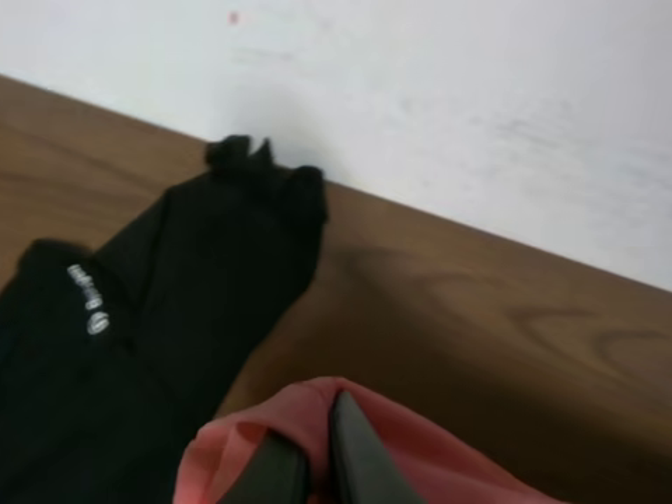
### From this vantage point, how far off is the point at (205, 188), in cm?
About 47.4 cm from the camera.

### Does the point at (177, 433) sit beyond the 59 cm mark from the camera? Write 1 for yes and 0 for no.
0

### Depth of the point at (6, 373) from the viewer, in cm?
The depth is 35.2 cm.

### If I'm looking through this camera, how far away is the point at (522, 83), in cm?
The depth is 39.6 cm.

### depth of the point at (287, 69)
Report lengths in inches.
About 17.4 in.

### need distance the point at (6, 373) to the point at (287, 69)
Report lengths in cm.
That's roughly 36.2 cm.

